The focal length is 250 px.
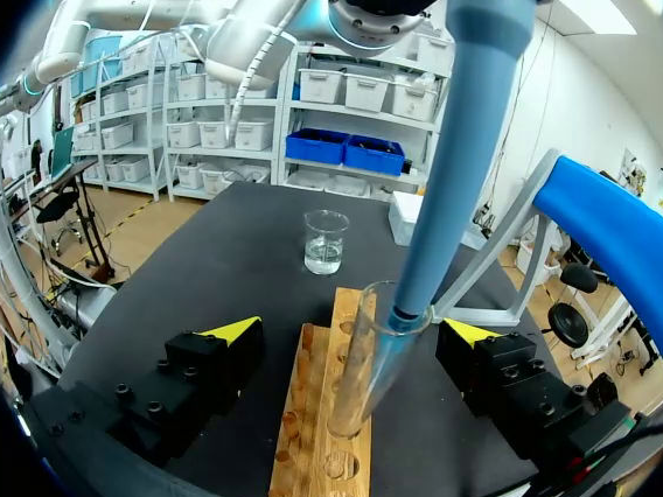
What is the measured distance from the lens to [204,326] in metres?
0.273

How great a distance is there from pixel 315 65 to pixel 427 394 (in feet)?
7.285

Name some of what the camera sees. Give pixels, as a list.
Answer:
- test tube [360,384]

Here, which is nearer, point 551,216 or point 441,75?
point 551,216

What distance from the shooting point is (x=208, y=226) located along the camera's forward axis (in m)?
0.452

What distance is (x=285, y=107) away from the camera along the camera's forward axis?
1514mm

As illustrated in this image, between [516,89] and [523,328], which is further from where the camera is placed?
[516,89]

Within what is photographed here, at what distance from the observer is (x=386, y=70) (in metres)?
1.575

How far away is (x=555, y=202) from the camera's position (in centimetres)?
16.5

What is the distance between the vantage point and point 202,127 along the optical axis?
5.399 ft

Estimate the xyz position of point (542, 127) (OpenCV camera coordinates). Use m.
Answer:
(2.181, -1.249, 1.624)

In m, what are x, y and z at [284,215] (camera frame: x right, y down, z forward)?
(-0.104, -0.072, 0.530)

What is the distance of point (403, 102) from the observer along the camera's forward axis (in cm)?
135.5

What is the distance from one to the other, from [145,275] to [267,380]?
264mm

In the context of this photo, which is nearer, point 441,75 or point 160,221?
point 441,75

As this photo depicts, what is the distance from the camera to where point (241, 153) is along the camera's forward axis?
1.740 m

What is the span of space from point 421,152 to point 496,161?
811 mm

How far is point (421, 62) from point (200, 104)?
1.703 meters
